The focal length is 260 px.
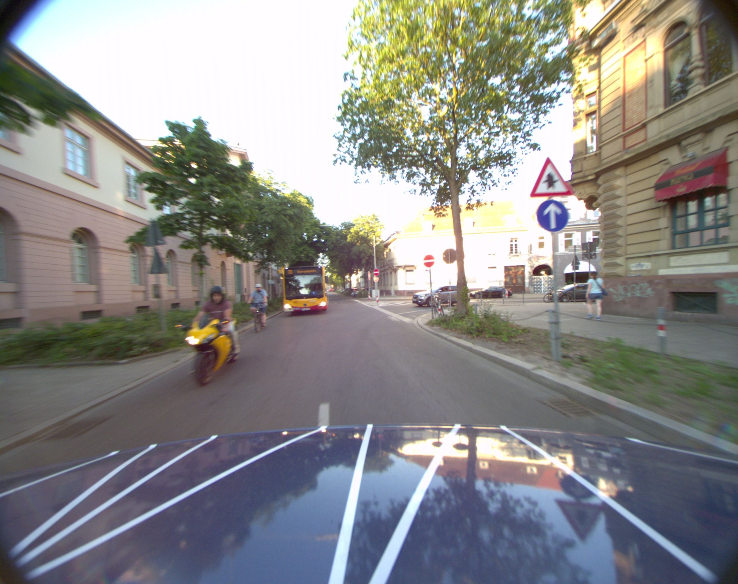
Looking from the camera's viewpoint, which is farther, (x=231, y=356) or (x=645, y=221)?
(x=645, y=221)

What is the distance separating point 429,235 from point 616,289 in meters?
27.7

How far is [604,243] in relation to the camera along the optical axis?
8.97 metres

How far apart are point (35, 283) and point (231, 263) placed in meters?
17.5

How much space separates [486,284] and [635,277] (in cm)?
2695

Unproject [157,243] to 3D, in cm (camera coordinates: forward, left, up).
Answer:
(672, 553, 134)

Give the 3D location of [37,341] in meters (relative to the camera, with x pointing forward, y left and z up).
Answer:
(6.02, 7.74, -1.08)

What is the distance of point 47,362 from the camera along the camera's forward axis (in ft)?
19.1

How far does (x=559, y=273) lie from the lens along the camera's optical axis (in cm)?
3229

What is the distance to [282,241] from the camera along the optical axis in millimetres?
23482

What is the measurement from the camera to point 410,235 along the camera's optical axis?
35662mm

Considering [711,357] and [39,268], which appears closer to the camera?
[711,357]

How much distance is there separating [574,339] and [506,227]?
102 feet

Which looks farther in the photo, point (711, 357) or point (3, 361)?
point (3, 361)

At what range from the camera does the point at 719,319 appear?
20.8 ft

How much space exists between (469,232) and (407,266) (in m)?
9.17

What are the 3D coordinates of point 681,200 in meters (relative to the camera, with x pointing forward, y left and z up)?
(6.76, -8.11, 2.47)

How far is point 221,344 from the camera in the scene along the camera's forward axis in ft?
15.8

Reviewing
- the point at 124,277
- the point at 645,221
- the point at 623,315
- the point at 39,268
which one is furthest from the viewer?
the point at 124,277

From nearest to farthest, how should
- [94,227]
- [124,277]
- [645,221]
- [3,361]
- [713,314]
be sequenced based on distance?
1. [3,361]
2. [713,314]
3. [645,221]
4. [94,227]
5. [124,277]

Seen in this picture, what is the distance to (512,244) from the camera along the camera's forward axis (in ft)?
126

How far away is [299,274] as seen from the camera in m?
15.3

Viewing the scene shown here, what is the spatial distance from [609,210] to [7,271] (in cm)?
2036
